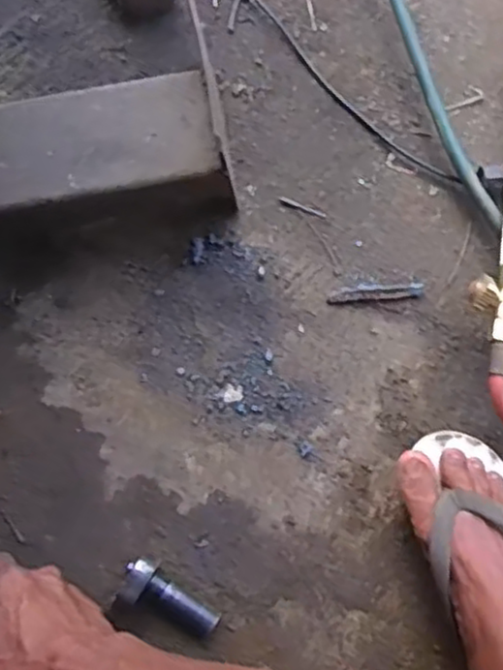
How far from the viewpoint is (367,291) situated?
2.061 ft

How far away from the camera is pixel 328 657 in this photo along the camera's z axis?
592mm

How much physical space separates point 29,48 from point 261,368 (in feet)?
1.250

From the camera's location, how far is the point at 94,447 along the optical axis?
633mm

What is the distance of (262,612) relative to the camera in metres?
0.601

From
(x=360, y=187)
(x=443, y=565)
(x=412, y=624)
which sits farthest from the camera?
(x=360, y=187)

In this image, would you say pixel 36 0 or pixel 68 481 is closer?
pixel 68 481

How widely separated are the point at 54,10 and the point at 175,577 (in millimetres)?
534

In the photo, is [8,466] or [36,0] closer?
[8,466]

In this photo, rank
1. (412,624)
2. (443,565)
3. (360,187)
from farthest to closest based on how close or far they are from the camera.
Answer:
(360,187) > (412,624) > (443,565)

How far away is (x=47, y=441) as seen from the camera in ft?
2.097

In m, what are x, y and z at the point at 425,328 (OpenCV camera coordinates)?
(0.152, -0.006, 0.623)

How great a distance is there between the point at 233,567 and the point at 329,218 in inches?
12.19

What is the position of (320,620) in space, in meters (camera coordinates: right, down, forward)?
(0.057, 0.228, 0.596)

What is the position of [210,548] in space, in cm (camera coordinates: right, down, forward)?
(-3.2, 17.5, 61.4)

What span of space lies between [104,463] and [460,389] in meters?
0.307

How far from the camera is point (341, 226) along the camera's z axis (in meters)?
0.648

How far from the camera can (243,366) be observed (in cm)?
63.5

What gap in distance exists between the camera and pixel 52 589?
50.3cm

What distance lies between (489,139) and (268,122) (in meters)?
0.205

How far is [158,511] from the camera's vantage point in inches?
24.48

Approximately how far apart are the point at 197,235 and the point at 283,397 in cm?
16.2
